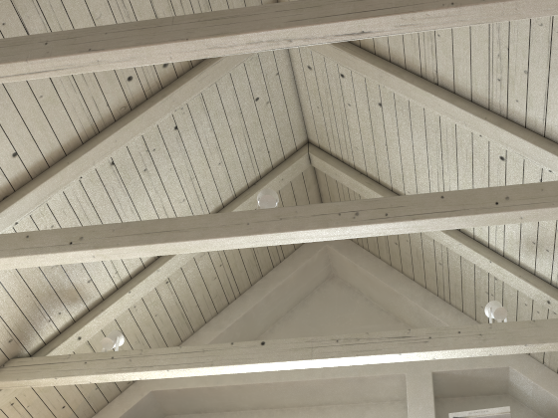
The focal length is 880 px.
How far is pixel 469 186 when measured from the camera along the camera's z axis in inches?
108

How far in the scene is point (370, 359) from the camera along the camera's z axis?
2645 mm

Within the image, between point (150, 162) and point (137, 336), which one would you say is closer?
point (150, 162)

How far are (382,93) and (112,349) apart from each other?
4.41 feet

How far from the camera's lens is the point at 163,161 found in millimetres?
2933

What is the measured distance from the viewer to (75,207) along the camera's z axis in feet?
9.09

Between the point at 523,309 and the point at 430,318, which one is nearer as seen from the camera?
the point at 523,309

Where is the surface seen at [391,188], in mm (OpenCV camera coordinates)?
(400, -71, 3132)

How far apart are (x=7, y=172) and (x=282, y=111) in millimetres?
1056

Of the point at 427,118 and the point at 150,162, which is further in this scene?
the point at 150,162

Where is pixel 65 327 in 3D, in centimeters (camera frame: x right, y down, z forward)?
(-73, 41, 299)

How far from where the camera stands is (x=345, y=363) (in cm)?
267

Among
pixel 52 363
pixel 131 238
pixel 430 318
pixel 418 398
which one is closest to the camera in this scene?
pixel 131 238

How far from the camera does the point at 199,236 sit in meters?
2.26

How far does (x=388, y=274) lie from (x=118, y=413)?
119 centimetres

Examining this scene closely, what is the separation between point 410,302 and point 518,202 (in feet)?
4.33

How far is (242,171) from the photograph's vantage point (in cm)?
322

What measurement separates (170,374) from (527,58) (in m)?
1.43

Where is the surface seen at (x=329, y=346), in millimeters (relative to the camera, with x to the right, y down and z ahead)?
(156, 426, 2679)

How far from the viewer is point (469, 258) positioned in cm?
294

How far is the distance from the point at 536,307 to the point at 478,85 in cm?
87

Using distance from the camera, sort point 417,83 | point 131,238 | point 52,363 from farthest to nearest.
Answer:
point 52,363 → point 417,83 → point 131,238

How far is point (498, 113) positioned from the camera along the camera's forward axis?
7.97 feet
